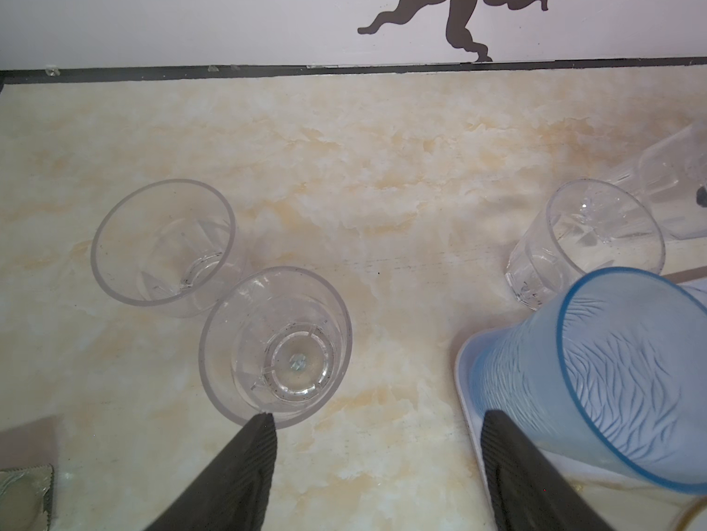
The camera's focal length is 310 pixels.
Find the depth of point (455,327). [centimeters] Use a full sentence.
In camera coordinates, point (455,327) has a depth of 27.2 centimeters.
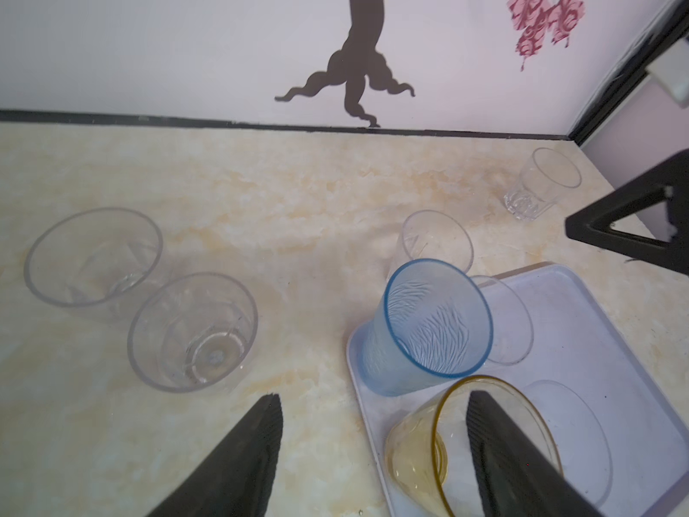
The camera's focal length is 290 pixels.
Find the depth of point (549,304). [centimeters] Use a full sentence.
In camera coordinates, point (549,304) has a depth of 39.0 centimeters.
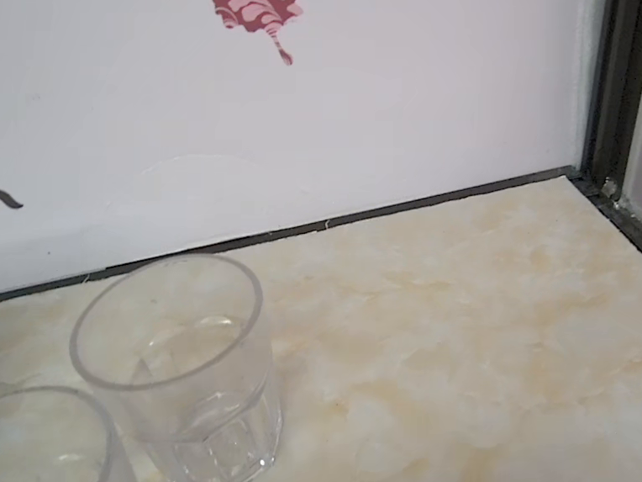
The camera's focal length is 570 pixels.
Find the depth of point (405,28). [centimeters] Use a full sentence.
In camera coordinates, point (405,28) has a depth of 45.3 centimeters.
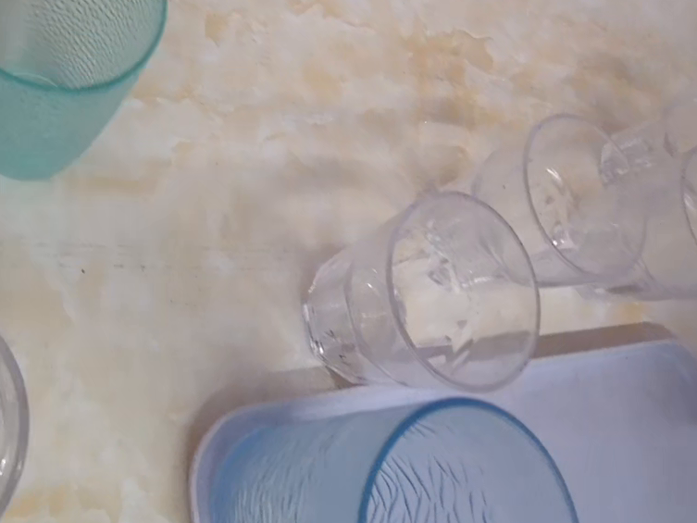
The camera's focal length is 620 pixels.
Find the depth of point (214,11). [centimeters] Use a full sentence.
In camera coordinates, point (214,11) has a depth of 35.6 centimeters.
